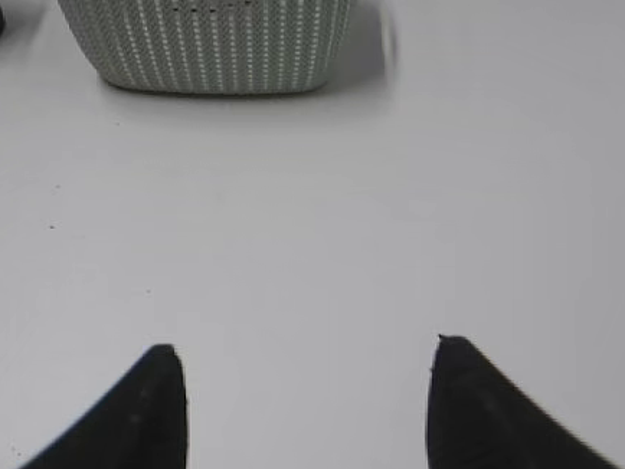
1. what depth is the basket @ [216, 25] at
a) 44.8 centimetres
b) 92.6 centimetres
a)
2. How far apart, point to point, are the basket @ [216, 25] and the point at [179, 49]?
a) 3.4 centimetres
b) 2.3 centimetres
a)
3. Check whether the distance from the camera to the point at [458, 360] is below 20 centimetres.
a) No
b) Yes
b)
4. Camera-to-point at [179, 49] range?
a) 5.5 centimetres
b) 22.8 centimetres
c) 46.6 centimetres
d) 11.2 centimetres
c)
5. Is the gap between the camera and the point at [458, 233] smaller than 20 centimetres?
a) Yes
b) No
b)
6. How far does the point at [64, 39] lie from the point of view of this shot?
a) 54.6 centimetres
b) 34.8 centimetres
a)
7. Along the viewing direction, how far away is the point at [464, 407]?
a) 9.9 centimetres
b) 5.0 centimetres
a)
